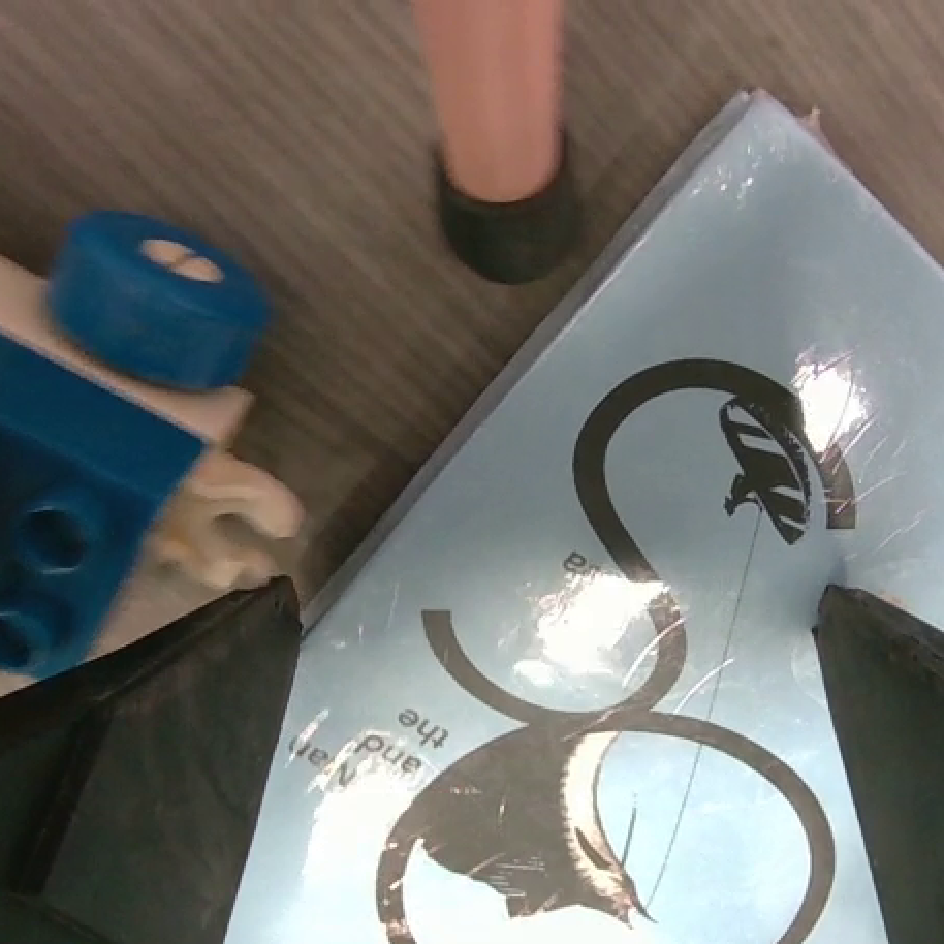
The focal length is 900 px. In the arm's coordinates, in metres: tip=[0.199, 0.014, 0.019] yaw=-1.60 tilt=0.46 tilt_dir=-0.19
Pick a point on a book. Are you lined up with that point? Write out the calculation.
Book: pixel (688, 682)
Going straight down, the gripper lands at: (552, 605)
Error right in the picture ≈ 0.024 m
Error up in the picture ≈ -0.015 m
Picture right, in the arm's axes = (cos(yaw), sin(yaw)) = (cos(-1.60), sin(-1.60)) = (-0.029, -1.000)
Picture up, in the arm's axes = (-sin(yaw), cos(yaw)) = (1.000, -0.029)
Move = error right × picture right + error up × picture up = 0.024 × (-0.029, -1.000) + (-0.015) × (1.000, -0.029) = (-0.016, -0.024) m
New position = tip + move = (0.199, 0.014) + (-0.016, -0.024) = (0.183, -0.010) m
Length of the move = √((-0.016)² + (-0.024)²) = 0.029 m
Lined up (within 0.02 m)? 0.029 ≥ 0.02, so no
